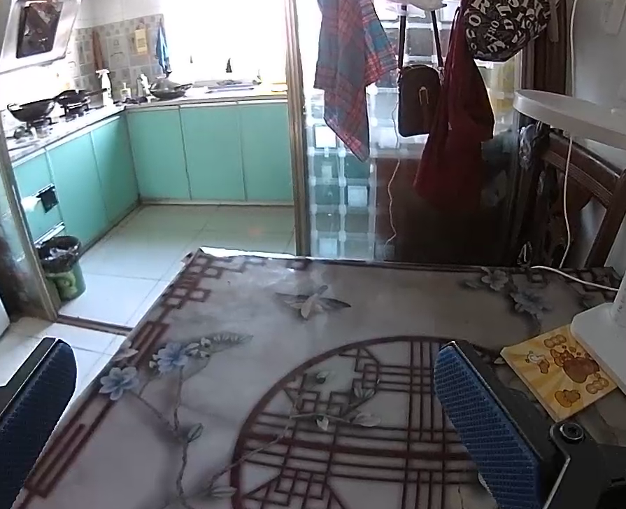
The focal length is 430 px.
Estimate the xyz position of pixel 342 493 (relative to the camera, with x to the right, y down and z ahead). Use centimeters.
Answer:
(4.0, 26.0, 41.6)

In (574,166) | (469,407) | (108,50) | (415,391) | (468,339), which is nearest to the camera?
(469,407)

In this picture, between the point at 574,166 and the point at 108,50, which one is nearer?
the point at 574,166

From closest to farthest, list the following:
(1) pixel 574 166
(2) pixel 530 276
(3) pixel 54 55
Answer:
(2) pixel 530 276 < (1) pixel 574 166 < (3) pixel 54 55

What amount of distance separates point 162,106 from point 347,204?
188.9 cm

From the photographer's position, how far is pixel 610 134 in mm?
255

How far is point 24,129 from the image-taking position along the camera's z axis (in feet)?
6.758

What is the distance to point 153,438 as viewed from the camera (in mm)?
473

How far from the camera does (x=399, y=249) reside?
1338mm

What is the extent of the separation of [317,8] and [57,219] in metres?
1.886

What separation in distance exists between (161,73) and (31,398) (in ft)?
11.160

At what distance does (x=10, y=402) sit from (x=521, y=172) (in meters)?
1.272

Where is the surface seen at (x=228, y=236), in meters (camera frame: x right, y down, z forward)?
(-0.516, -0.105, 2.588)

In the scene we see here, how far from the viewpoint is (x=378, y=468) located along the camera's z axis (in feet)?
1.459

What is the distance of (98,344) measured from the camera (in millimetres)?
1705

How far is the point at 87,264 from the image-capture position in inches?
90.77

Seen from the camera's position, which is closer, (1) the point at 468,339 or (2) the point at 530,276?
(1) the point at 468,339

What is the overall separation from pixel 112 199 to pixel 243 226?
36.65 inches

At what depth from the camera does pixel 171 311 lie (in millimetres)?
706

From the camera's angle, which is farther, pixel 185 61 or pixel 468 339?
pixel 185 61

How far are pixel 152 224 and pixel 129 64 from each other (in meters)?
1.411

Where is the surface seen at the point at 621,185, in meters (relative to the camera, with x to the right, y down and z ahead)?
(0.614, -0.114, 0.677)

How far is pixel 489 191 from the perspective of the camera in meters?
1.244
